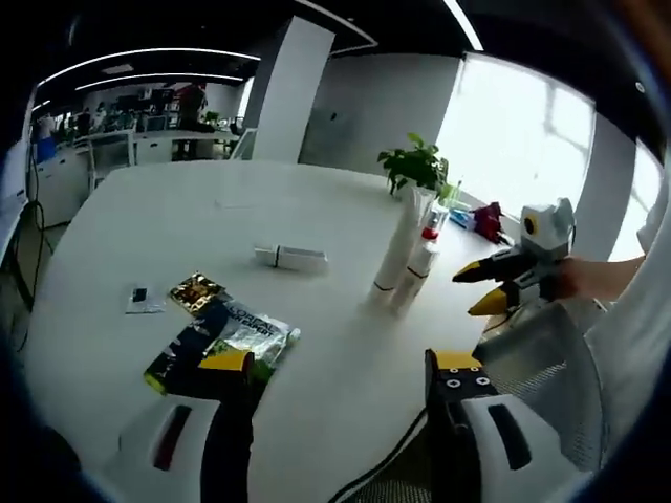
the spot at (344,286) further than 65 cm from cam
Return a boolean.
false

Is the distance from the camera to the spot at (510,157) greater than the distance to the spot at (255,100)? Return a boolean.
false

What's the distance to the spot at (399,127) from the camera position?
248 cm

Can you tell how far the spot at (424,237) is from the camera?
31 cm

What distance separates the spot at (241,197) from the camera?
57 cm

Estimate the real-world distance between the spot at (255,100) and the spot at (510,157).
317 cm

